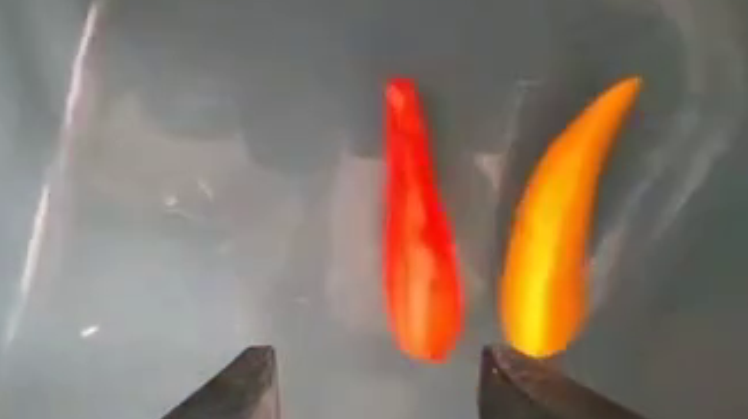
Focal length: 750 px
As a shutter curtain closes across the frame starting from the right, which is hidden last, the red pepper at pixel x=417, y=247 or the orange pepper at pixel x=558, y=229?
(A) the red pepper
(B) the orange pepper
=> A
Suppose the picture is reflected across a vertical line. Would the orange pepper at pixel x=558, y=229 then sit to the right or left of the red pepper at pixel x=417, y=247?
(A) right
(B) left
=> B
